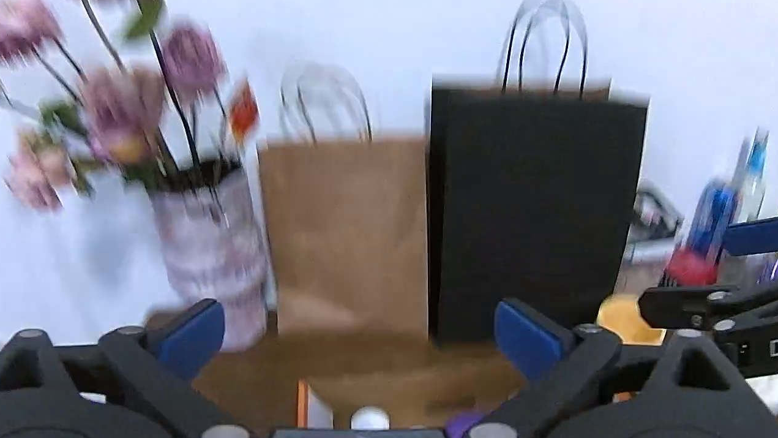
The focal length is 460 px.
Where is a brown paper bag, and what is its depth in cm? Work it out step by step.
Pixel: (344, 204)
Edges: (268, 239), (425, 237)
Apparent size = √((425 − 268)² + (239 − 237)²) = 157 px
Real size ≈ 20.3 cm
Distance from the camera = focal length × real size ÷ apparent size = 460 × 20.3 ÷ 157 = 59.5 cm
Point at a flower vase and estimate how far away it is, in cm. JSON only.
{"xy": [212, 242], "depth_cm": 50.0}
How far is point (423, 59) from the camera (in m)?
0.54
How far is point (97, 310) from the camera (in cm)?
70.0
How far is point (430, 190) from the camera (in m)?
0.55
